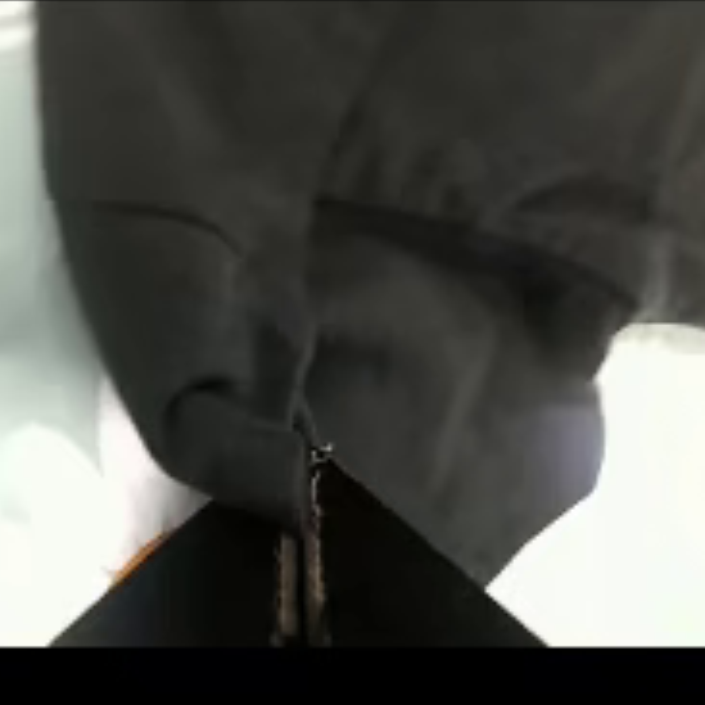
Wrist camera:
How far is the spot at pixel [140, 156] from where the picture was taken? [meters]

0.169 m

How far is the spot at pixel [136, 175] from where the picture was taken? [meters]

0.170 m

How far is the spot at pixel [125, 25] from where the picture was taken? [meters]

0.161 m

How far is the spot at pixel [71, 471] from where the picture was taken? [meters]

0.180 m

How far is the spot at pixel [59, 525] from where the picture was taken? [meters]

0.181 m

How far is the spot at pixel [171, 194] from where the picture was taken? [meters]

0.175 m

